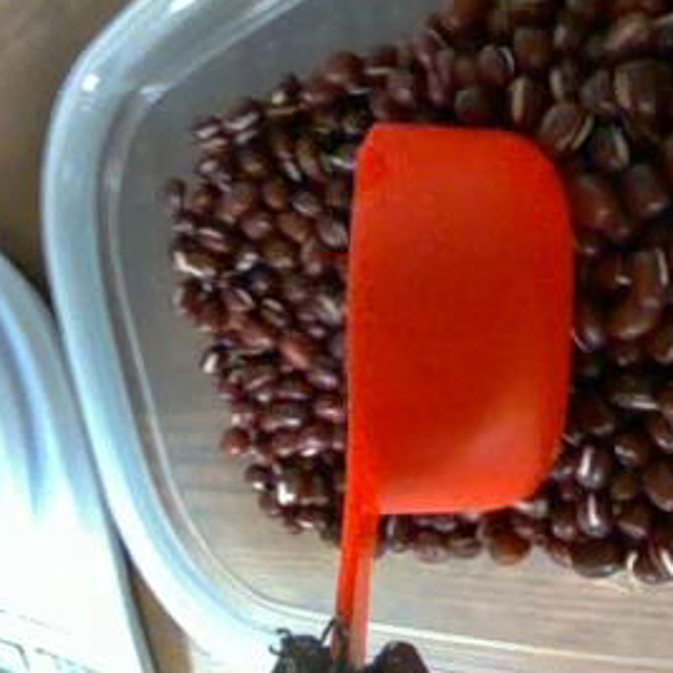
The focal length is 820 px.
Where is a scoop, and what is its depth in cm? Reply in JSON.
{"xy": [460, 283], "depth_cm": 10.1}
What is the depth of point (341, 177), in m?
0.143
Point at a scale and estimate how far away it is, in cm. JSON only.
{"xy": [28, 560], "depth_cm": 32.1}
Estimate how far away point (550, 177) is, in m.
0.111
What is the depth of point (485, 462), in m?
0.102
